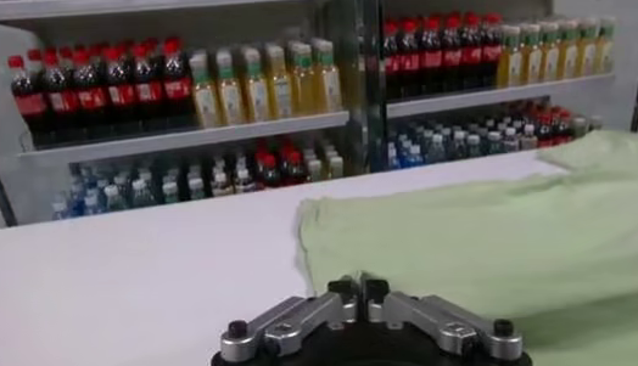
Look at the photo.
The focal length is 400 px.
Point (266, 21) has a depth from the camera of 137.2 cm.
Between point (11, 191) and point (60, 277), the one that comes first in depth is point (60, 277).
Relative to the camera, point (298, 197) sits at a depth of 46.9 cm.
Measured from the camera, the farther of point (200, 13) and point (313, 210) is point (200, 13).
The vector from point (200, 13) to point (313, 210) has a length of 112.2 cm.
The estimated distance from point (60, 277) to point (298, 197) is 24.2 cm.
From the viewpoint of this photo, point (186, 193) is 124.2 cm away.
